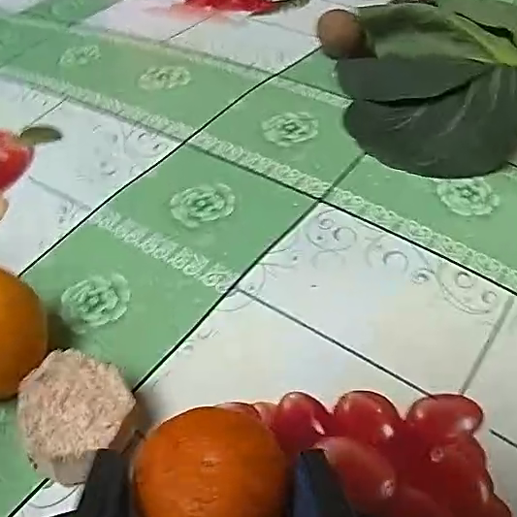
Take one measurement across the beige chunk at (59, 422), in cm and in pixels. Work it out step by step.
Actual span ≈ 2.7 cm
Edge pixels: (26, 450), (120, 374)
Span in the image = √((120 − 26)² + (450 − 374)²) = 121 px
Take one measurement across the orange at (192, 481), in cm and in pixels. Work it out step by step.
Actual span ≈ 3.0 cm
Edge pixels: (134, 474), (286, 493)
Span in the image = √((286 − 134)² + (493 − 474)²) = 153 px
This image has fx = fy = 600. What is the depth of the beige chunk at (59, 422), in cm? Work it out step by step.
Distance = focal length × actual span ÷ span in the image = 600 × 2.7 ÷ 121 = 13.4 cm
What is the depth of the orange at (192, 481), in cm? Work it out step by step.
Distance = focal length × actual span ÷ span in the image = 600 × 3.0 ÷ 153 = 11.8 cm
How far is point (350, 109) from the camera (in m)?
0.217
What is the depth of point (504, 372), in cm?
14.0
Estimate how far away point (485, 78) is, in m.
0.181
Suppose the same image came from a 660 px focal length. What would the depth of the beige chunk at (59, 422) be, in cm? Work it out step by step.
Distance = focal length × actual span ÷ span in the image = 660 × 2.7 ÷ 121 = 14.7 cm
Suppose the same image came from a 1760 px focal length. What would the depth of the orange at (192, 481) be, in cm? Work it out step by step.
Distance = focal length × actual span ÷ span in the image = 1760 × 3.0 ÷ 153 = 34.5 cm
